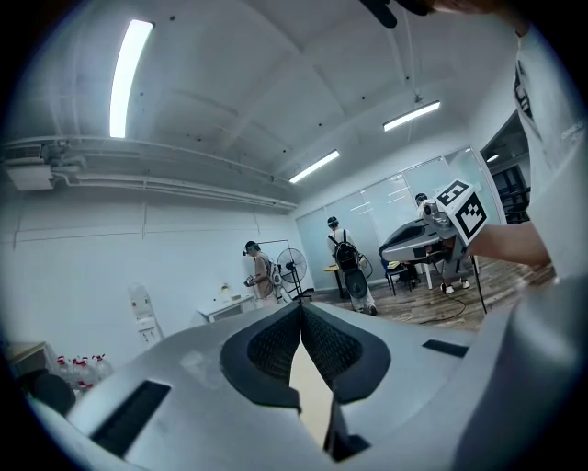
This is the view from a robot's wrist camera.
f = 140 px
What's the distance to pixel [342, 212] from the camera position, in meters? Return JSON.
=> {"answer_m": 3.53}
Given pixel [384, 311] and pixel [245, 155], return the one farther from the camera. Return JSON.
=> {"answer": "pixel [245, 155]"}
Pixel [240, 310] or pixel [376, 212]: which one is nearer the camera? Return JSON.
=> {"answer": "pixel [240, 310]"}
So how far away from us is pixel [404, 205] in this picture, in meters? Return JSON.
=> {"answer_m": 2.67}
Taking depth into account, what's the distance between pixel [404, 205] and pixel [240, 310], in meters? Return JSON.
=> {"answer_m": 4.18}
